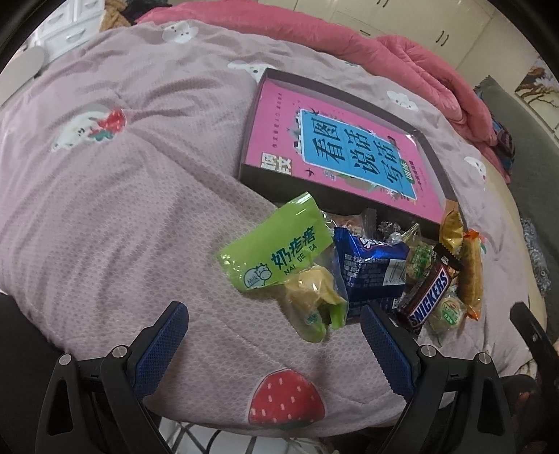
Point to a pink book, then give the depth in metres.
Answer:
(339, 146), 0.259 metres

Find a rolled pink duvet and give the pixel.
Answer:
(408, 55)

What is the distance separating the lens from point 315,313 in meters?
0.135

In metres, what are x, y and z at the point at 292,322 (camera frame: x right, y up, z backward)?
(0.009, -0.066, -0.144)

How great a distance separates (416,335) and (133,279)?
0.235 metres

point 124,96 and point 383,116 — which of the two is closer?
point 124,96

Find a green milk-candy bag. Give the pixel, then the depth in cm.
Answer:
(278, 247), 14.3 cm

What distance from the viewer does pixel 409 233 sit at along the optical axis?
0.633 ft

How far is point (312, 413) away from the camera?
0.121 metres

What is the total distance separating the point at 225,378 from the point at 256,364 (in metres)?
0.023

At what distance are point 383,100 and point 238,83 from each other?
328 mm

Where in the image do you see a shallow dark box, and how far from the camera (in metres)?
(267,180), 0.169 metres

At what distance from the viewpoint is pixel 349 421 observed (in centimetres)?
12.7

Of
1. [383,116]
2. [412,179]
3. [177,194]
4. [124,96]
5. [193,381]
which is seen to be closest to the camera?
[193,381]

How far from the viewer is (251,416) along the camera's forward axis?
113 millimetres

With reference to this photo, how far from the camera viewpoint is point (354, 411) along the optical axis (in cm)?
12.7

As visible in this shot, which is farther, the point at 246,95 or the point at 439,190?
the point at 439,190

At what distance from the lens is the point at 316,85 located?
11.66 inches

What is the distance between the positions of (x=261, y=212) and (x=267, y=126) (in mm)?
122

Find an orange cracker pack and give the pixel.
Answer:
[471,269]

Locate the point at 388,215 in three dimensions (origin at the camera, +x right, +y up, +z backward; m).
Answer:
(0.103, 0.012, -0.195)

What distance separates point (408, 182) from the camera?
0.275 metres

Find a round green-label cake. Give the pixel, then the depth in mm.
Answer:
[450, 309], 162 mm
